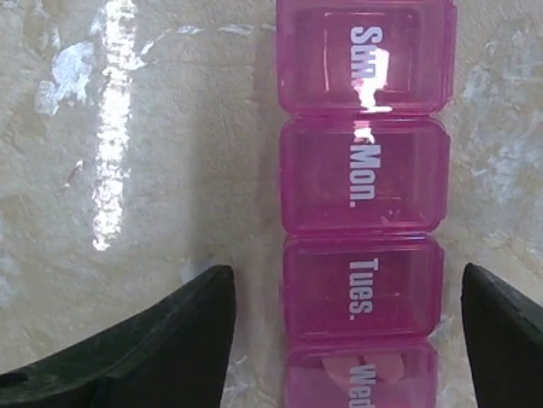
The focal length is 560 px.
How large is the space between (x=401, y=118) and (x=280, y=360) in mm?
82

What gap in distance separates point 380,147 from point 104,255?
0.265 ft

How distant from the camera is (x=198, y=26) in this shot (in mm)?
142

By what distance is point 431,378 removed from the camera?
0.479 ft

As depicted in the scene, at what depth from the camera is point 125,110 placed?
0.147 m

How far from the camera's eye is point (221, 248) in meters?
0.157

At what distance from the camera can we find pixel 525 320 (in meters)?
0.095

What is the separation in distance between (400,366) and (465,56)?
0.273ft

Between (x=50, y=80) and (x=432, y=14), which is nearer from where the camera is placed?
(x=432, y=14)

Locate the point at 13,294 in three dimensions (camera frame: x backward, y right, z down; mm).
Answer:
(-161, -69, 25)

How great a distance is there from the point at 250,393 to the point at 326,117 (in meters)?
0.090

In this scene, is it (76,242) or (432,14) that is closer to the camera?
(432,14)

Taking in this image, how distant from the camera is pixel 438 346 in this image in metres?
0.165

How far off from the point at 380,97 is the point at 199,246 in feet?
0.215

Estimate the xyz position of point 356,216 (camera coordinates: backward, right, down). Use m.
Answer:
(-0.130, 0.020, 0.003)

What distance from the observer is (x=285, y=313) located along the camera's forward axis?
0.138 m

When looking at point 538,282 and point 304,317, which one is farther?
point 538,282

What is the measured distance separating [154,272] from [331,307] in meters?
0.052

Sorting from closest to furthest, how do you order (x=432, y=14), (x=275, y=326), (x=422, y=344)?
1. (x=432, y=14)
2. (x=422, y=344)
3. (x=275, y=326)

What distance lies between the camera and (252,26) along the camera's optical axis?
141 mm

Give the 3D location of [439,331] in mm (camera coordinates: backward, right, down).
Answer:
(-164, 51, 39)

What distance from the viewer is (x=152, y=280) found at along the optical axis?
6.29 inches

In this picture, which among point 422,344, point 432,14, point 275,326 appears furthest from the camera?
point 275,326
